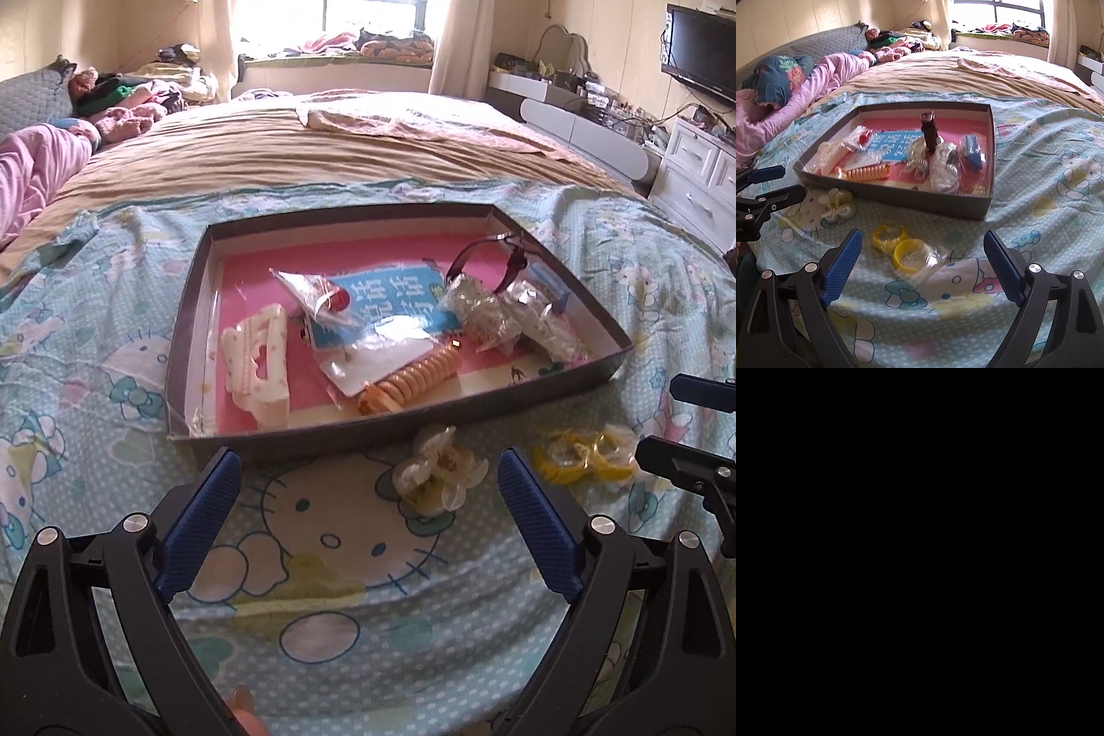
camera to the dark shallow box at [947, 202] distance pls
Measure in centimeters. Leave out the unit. 16.5
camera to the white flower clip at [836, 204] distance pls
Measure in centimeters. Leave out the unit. 19.1
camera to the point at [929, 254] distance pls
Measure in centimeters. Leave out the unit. 14.4
